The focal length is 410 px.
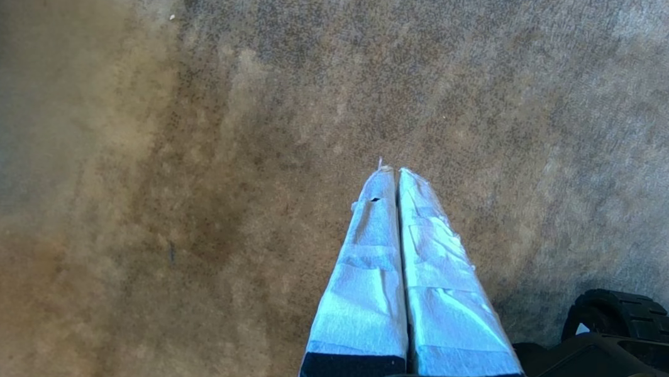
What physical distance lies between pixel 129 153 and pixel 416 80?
370mm

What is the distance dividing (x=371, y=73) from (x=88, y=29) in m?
0.343

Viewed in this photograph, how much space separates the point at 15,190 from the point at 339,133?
0.419 metres

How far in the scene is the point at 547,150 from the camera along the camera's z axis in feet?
1.653

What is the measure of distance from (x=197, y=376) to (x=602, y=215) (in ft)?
1.927

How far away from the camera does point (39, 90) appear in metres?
0.519

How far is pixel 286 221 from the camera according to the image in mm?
530

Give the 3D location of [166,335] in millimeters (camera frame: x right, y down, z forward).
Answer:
(-228, 199, 554)

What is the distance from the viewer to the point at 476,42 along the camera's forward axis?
490mm

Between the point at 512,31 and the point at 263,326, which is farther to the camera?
the point at 263,326

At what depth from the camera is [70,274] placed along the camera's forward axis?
0.550 metres

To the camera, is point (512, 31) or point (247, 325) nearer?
point (512, 31)

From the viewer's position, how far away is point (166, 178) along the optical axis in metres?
0.527

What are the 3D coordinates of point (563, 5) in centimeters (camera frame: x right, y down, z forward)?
(27.5, -22.0, 48.0)

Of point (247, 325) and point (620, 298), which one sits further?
point (247, 325)

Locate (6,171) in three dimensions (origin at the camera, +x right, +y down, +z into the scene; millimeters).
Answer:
(-414, -21, 533)

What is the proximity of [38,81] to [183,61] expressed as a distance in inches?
7.06

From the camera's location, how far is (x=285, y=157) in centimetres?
51.8

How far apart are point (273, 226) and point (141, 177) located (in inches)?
6.98

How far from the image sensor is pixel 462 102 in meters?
0.500

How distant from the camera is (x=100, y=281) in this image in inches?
21.59
